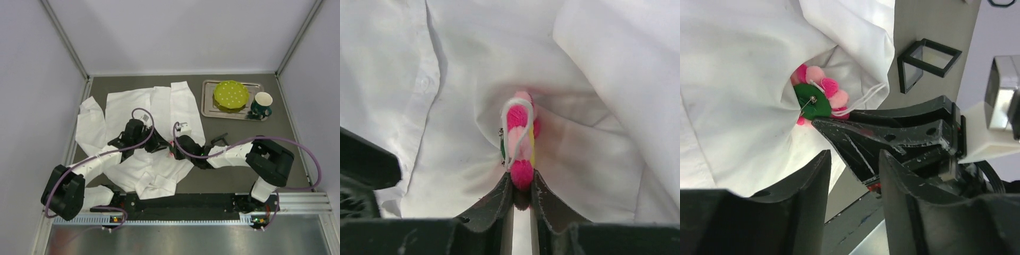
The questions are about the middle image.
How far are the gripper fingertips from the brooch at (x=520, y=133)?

1.4 inches

